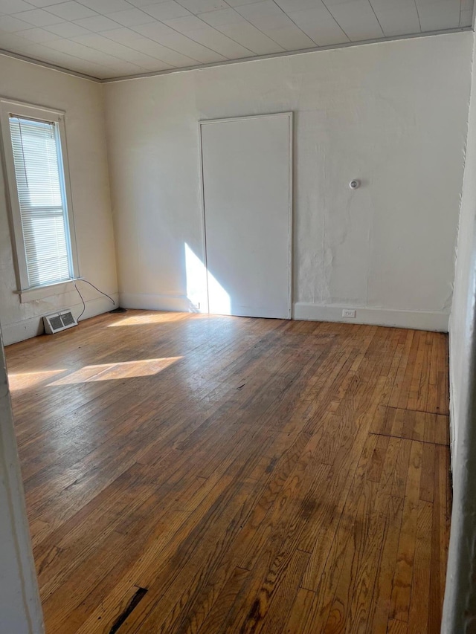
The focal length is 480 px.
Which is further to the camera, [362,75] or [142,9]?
[362,75]

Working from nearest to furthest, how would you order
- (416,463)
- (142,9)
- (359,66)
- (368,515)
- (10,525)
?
(10,525) → (368,515) → (416,463) → (142,9) → (359,66)

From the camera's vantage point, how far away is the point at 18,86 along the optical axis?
191 inches

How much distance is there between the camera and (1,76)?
4664 mm

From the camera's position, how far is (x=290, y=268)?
5.47 m

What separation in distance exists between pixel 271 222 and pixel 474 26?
254 centimetres

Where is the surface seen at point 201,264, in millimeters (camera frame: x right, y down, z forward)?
(-451, -647, 5922)

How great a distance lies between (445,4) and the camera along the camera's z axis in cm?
378

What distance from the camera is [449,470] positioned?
2.47 m

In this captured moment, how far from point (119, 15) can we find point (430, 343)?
3.90 metres

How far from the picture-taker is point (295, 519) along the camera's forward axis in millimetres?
2143

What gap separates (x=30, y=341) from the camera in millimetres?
5129

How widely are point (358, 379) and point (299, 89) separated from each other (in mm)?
3161

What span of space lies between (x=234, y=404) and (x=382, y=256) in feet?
8.57

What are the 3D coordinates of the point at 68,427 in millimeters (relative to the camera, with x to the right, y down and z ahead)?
(-1098, 716, 3123)

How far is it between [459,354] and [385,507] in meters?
0.99

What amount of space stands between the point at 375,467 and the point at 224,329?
9.66 ft

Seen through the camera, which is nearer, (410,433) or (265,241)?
(410,433)

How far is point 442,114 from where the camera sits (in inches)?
179

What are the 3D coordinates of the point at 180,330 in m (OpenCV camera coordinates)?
(-0.63, 0.15, 5.32)

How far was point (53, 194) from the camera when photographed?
5.37 meters

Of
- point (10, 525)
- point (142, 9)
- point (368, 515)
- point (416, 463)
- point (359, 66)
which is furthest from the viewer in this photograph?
point (359, 66)

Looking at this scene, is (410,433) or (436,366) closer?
(410,433)
